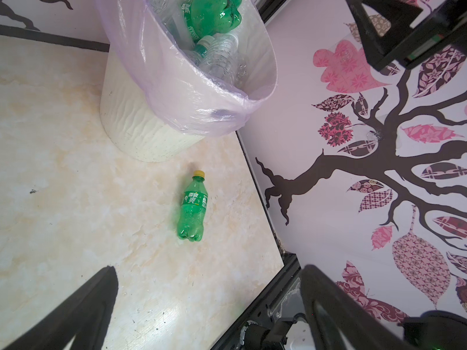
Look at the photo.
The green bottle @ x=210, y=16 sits 36 centimetres from the gripper's fingertips.
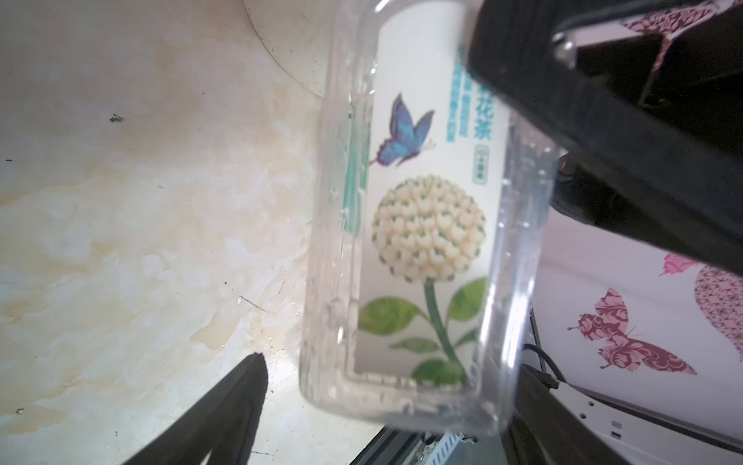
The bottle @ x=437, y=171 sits 7 centimetres from the gripper's fingertips.
